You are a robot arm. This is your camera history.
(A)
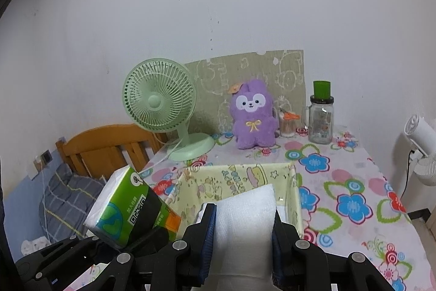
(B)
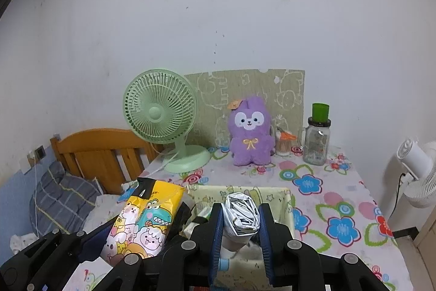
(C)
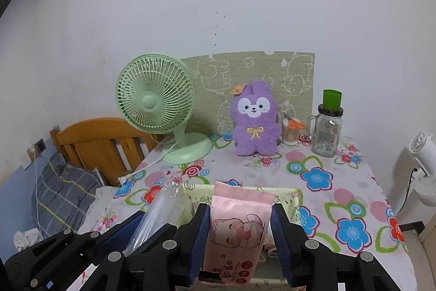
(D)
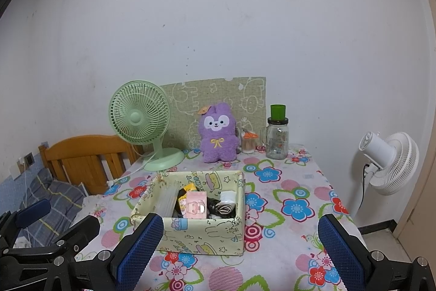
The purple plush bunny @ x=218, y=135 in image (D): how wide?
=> About 12.7 centimetres
